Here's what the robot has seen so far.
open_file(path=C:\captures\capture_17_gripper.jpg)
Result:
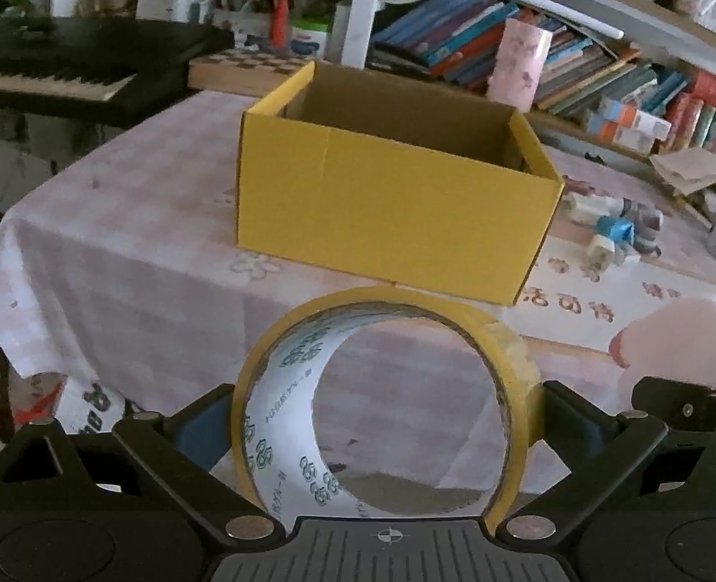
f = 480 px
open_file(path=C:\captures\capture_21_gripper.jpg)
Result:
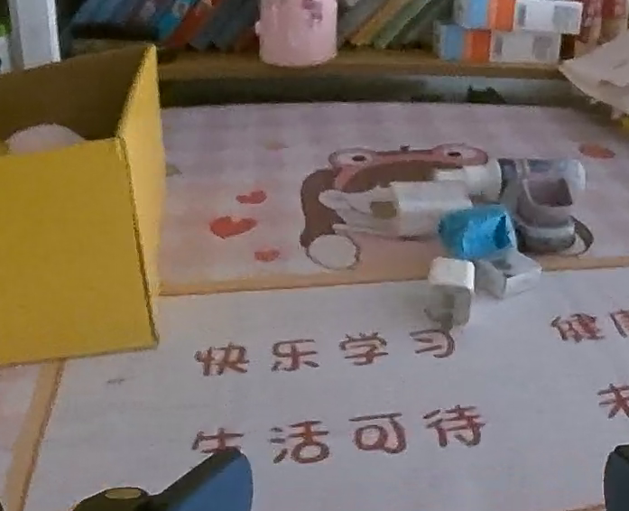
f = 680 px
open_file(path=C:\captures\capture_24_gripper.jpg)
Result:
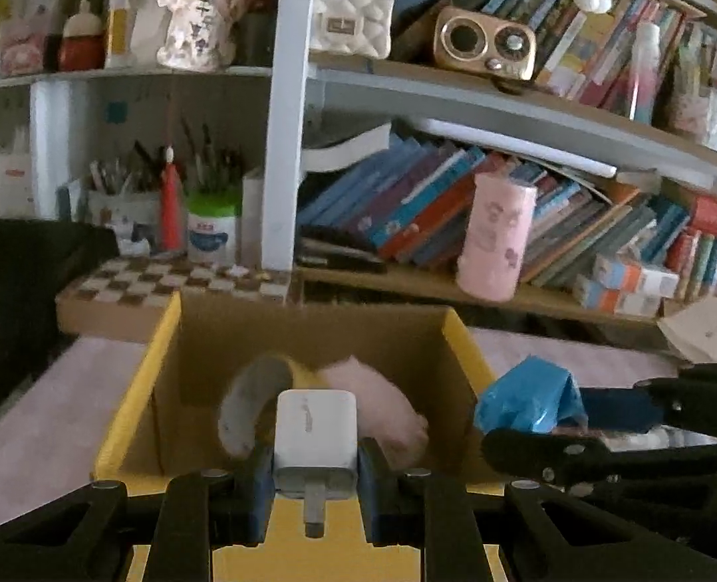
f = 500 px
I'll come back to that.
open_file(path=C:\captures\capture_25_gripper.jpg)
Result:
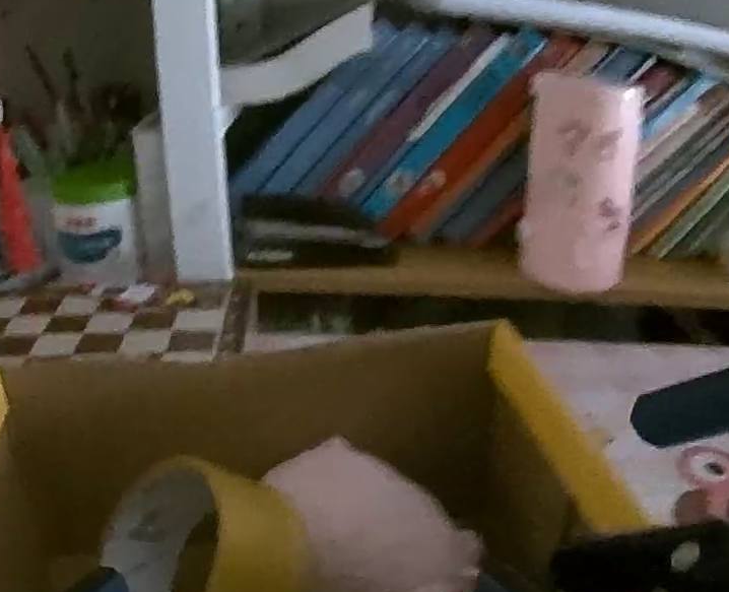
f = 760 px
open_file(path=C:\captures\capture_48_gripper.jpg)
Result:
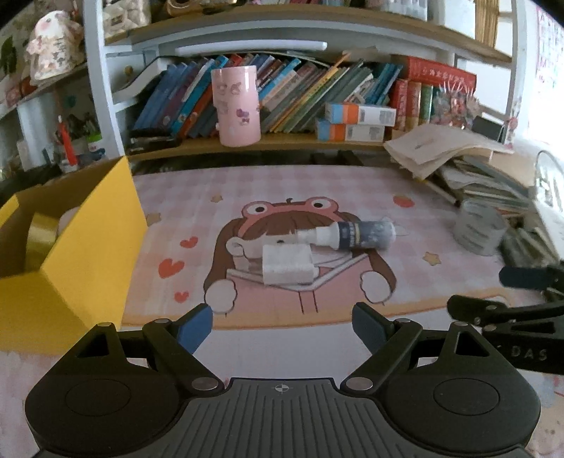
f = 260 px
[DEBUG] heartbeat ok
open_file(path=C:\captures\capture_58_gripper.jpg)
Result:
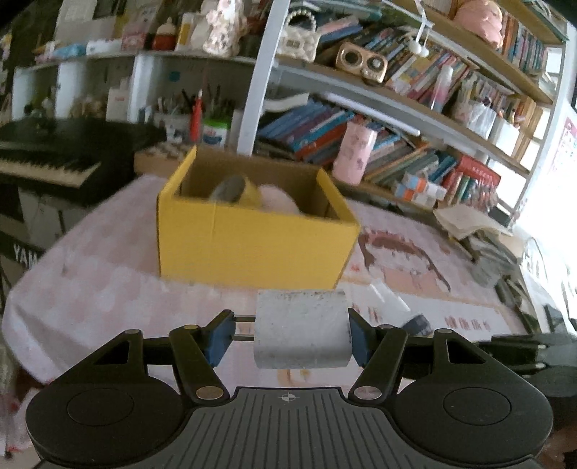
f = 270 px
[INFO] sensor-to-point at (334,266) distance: 34.3 cm
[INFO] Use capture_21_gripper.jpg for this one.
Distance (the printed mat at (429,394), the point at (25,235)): 21.3 cm
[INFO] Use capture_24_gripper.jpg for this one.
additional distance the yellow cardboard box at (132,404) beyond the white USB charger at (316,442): 11.5 cm
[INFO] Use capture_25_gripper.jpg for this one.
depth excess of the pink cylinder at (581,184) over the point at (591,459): 28.3 cm
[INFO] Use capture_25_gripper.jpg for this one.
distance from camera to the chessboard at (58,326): 49.0 cm
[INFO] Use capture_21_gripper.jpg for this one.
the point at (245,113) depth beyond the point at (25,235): 38.0 cm
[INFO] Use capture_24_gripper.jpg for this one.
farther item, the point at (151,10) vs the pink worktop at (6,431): The point at (151,10)
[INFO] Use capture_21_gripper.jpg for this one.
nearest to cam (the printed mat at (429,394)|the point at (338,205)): The printed mat at (429,394)
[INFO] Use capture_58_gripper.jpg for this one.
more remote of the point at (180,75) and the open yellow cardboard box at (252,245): The point at (180,75)
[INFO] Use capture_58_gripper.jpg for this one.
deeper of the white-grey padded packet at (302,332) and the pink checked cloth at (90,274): The pink checked cloth
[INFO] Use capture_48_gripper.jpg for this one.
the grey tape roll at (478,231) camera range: 28.0 cm
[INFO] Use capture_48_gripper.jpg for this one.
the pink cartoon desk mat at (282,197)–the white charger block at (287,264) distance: 17.8 cm
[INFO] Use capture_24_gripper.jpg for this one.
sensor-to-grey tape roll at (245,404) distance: 37.2 cm
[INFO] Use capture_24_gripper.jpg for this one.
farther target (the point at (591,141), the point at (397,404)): The point at (591,141)
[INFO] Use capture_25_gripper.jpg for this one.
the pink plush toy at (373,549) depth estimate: 28.8 cm
